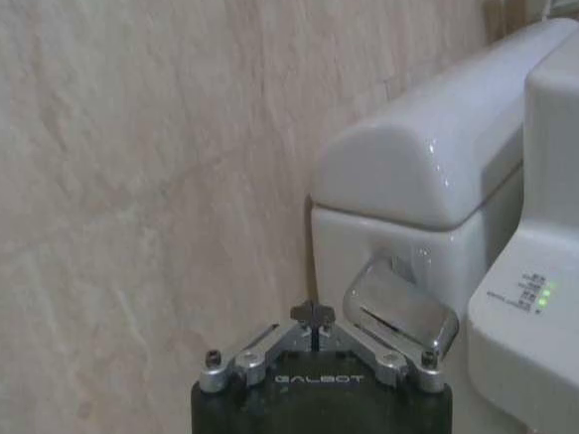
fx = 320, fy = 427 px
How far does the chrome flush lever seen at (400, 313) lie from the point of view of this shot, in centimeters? 21.1 cm
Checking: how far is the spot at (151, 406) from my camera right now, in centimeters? 27.1 cm
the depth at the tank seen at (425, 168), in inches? 8.9 in
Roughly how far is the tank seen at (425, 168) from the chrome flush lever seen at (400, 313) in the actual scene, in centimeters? 7.9 cm
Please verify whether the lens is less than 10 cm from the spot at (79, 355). no
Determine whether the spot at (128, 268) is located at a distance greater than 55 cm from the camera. no
